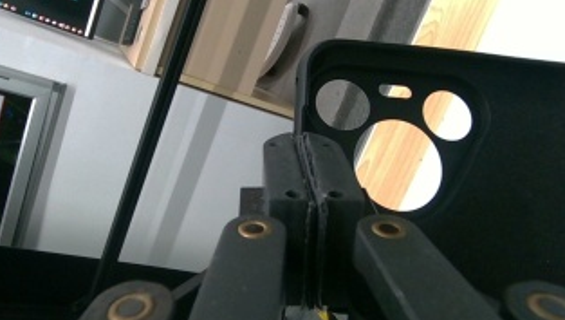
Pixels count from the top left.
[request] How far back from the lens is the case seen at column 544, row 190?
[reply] ~0.4 ft.
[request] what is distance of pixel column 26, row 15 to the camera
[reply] ~4.4 ft.
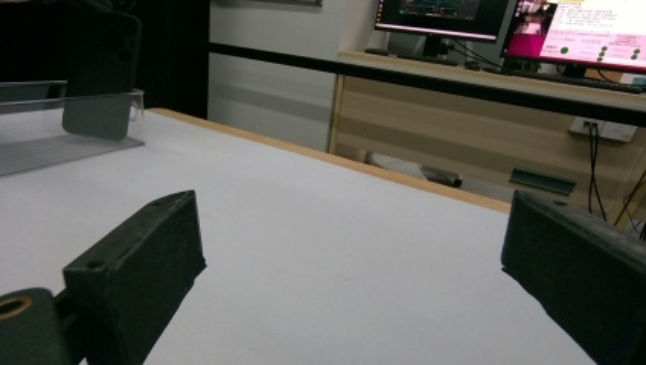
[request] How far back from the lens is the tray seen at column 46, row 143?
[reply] ~1.2 ft.
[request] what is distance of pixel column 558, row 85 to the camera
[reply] ~3.8 ft.
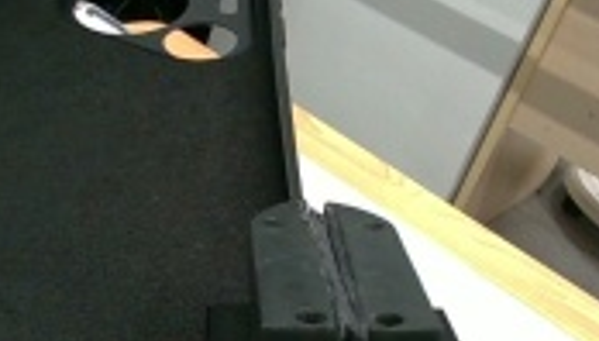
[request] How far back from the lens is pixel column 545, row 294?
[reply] ~1.7 ft.
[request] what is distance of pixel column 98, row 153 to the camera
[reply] ~0.6 ft.
